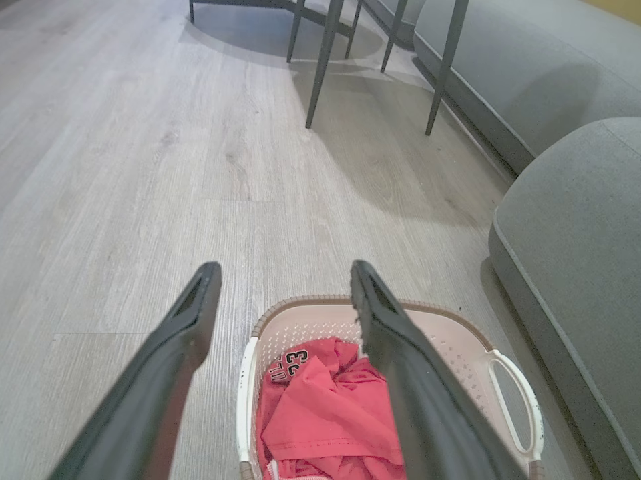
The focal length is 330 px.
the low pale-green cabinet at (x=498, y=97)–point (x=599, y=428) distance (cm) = no low pale-green cabinet in view
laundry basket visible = YES
